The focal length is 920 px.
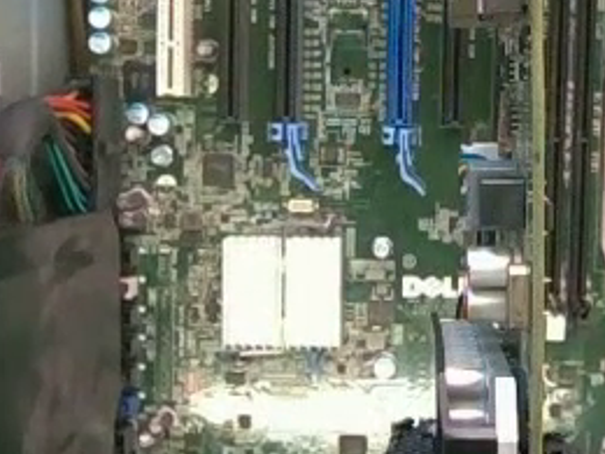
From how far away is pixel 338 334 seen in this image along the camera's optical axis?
346 mm

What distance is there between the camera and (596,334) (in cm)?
33.8

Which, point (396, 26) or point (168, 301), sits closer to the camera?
point (396, 26)

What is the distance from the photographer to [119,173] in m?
0.346

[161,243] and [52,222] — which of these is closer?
[52,222]

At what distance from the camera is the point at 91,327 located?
1.019 feet

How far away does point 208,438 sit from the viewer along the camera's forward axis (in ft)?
1.185

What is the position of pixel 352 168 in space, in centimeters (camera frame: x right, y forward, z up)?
(1.9, 34.2, 2.2)

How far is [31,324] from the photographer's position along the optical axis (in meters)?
0.266

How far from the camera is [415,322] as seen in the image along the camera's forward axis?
34.6cm

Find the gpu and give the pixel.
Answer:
[482, 452]

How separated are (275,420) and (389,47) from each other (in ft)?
0.482

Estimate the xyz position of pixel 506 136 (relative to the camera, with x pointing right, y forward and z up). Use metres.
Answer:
(0.076, 0.334, 0.034)

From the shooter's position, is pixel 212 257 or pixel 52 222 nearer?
pixel 52 222

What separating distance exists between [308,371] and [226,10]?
138mm

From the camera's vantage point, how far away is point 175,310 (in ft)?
1.168

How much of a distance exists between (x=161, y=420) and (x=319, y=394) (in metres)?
0.060
